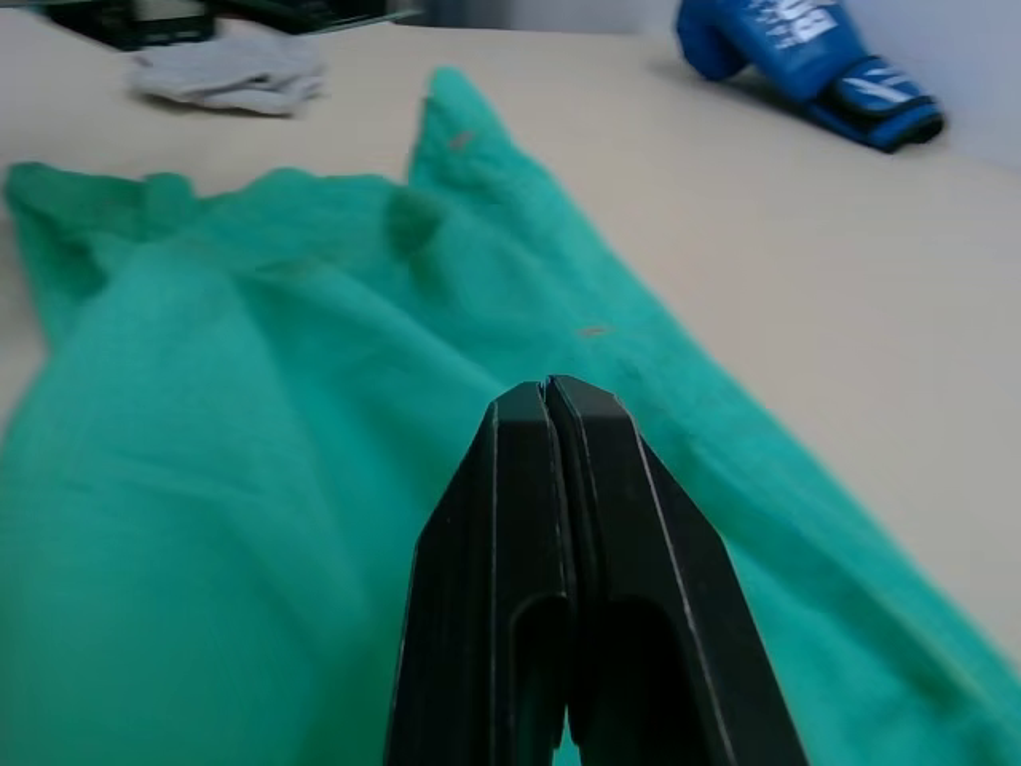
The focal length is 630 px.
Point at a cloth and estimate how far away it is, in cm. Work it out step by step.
Position in the image: (257, 72)
Opposite edges: (130, 74), (321, 74)
Size in pixels = 321 - 130 = 191 px
Real size ≈ 12.9 cm
Depth = focal length × real size / size in pixels = 630 × 12.9 / 191 = 42.5 cm
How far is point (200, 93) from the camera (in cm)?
39.5
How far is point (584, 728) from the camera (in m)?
0.065
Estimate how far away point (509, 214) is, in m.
0.284
